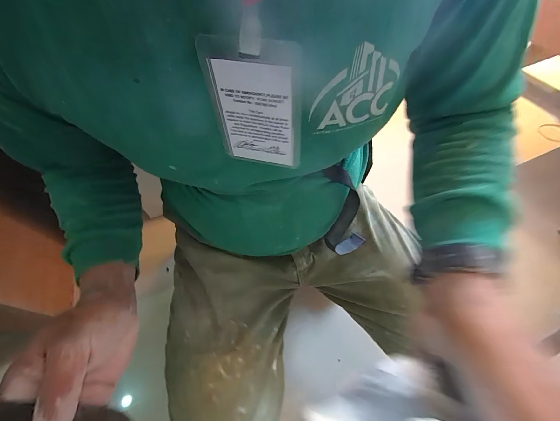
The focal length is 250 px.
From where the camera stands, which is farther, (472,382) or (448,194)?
(448,194)

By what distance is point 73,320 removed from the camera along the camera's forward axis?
21.3cm

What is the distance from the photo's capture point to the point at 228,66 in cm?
16.8

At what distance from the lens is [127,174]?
380 millimetres

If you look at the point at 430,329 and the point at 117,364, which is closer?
the point at 430,329

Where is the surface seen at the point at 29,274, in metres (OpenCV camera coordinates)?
(-0.609, 0.155, 0.616)

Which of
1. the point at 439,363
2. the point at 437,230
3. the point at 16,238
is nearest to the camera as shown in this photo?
the point at 439,363

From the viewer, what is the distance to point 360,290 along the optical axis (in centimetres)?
43.2

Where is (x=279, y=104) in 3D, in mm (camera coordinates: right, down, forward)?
(-1, -75, 179)

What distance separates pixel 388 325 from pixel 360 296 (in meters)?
0.059

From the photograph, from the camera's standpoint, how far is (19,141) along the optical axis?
266mm

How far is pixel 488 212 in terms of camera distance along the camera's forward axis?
8.30 inches

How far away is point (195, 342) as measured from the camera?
1.175ft

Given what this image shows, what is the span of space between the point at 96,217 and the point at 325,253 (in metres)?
0.319

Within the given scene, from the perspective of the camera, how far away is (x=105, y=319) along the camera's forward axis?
0.720ft

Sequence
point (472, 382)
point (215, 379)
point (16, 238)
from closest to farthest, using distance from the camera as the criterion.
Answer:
point (472, 382)
point (215, 379)
point (16, 238)

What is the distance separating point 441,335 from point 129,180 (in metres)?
0.416

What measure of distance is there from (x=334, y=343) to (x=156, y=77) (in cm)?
67.4

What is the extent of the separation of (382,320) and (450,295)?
0.835 feet

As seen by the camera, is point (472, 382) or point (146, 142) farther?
point (146, 142)

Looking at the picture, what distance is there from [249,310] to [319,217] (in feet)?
0.585

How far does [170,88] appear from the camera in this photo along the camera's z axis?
0.182 meters

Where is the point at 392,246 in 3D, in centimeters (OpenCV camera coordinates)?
(18.8, 6.0, 42.1)
